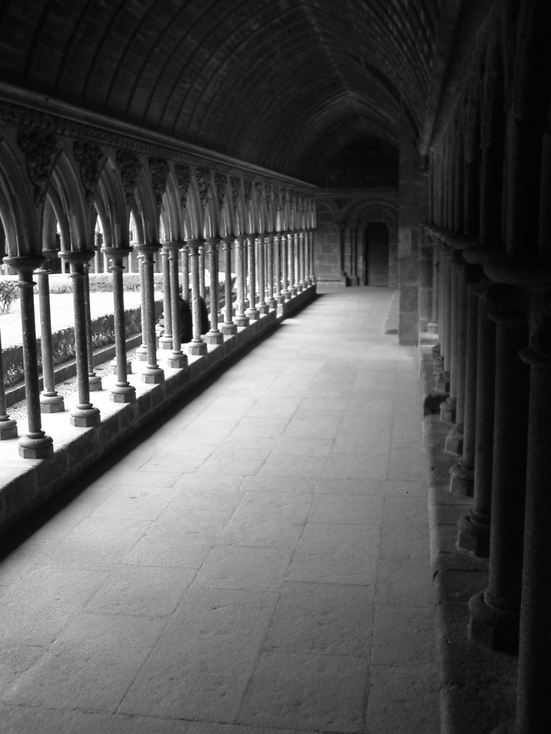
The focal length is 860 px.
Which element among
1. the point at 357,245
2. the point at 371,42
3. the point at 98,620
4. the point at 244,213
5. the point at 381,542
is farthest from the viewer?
the point at 357,245

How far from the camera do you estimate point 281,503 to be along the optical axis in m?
6.44

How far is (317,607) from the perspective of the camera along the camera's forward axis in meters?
4.70

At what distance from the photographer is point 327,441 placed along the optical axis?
8.21 m

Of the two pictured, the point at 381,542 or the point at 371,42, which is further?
the point at 371,42

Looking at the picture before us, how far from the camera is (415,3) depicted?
5742 mm

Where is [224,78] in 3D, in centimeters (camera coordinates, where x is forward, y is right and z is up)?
(1152, -69, 386)

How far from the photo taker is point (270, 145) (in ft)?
56.2

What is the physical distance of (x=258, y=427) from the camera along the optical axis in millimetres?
8852

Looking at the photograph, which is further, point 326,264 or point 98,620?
point 326,264

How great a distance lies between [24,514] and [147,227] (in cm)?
448

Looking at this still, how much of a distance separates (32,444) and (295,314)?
43.6ft

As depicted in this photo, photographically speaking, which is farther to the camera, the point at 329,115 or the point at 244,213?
the point at 329,115

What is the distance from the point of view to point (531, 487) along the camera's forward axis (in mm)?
2715

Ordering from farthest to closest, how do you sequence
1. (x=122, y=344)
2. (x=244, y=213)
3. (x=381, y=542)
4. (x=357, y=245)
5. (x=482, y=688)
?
(x=357, y=245) → (x=244, y=213) → (x=122, y=344) → (x=381, y=542) → (x=482, y=688)

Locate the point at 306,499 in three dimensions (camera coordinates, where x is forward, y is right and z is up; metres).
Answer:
(6.51, 0.23, -1.01)

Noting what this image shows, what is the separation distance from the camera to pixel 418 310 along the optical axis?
1342 centimetres

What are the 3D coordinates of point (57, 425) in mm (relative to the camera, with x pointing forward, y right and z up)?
(7535, -1909, -515)

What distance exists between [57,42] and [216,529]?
159 inches

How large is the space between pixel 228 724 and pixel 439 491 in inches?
102

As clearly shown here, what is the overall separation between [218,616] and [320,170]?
78.7 ft

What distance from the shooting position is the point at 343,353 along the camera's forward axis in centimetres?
1358

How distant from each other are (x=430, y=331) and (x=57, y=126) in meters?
6.91
